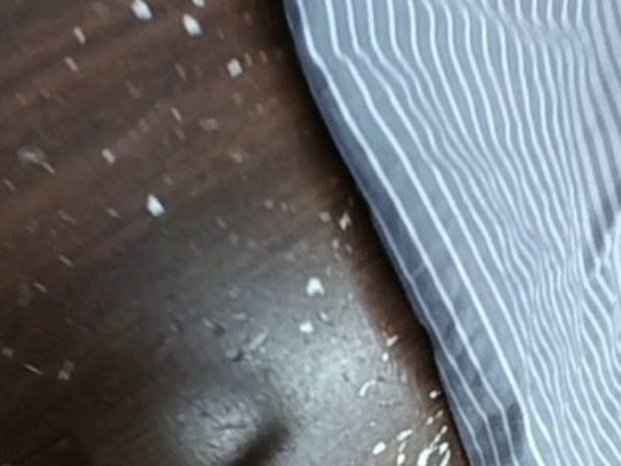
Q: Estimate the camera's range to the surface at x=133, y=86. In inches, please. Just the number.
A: 4.3
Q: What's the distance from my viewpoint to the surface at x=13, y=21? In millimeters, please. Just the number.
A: 96
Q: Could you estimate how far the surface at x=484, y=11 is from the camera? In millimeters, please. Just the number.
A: 162
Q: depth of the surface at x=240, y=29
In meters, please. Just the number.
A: 0.122
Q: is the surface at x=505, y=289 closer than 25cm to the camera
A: yes
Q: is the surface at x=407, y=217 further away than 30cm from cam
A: no
